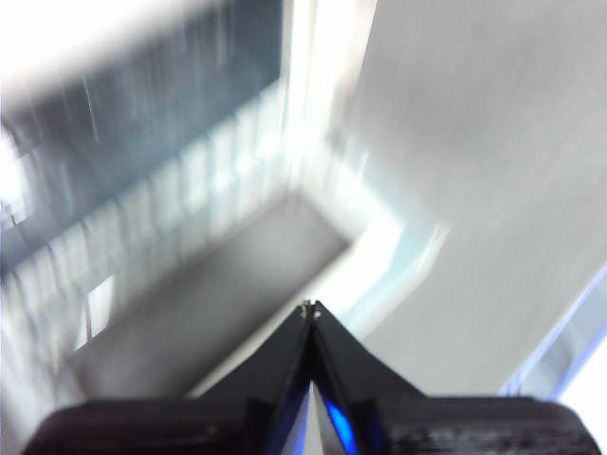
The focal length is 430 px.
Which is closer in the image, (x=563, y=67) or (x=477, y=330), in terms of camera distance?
(x=477, y=330)

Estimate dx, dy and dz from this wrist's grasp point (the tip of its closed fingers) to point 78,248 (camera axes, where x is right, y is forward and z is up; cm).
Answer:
(-15.9, 17.1, 1.6)

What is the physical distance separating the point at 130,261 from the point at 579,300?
38.4cm

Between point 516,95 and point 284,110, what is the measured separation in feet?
0.860

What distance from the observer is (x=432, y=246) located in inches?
13.22

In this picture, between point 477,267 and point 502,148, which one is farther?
point 502,148

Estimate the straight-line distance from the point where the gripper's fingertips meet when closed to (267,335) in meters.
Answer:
0.222

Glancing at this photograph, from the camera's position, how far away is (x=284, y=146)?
391mm

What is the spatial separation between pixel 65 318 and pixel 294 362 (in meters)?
0.307

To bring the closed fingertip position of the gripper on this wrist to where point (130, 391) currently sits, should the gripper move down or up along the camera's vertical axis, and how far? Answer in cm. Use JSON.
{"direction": "down", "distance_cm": 9.0}

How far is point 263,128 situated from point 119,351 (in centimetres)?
20.6

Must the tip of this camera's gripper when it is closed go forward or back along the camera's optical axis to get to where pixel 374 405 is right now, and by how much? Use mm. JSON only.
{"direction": "back", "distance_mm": 67}

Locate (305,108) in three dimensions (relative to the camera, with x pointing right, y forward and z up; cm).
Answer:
(-0.4, 37.7, 10.5)

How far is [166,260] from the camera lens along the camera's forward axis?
1.170ft

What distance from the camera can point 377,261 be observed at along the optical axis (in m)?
0.330

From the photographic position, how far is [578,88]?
0.466m

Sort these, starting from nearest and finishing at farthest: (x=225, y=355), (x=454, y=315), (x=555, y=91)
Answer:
(x=225, y=355) → (x=454, y=315) → (x=555, y=91)

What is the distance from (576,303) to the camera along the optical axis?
378 mm

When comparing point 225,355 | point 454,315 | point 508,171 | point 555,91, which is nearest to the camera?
point 225,355

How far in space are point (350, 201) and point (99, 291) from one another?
21.3 cm

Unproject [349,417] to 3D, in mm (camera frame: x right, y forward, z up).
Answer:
(6, 72, -32)

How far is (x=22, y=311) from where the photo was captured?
29.7 centimetres

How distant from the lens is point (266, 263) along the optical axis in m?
0.363

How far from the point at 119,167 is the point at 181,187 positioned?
77 millimetres

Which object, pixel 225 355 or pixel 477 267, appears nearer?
pixel 225 355

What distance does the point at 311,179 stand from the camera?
1.290 ft

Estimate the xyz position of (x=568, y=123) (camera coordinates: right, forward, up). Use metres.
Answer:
(0.268, 0.449, 0.109)
